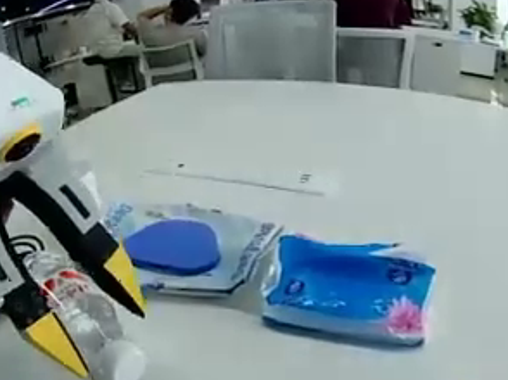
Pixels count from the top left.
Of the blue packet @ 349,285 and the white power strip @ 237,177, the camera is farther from the white power strip.
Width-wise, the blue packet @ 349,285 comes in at 7.9cm.
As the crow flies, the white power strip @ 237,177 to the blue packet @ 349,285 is 28.3cm.
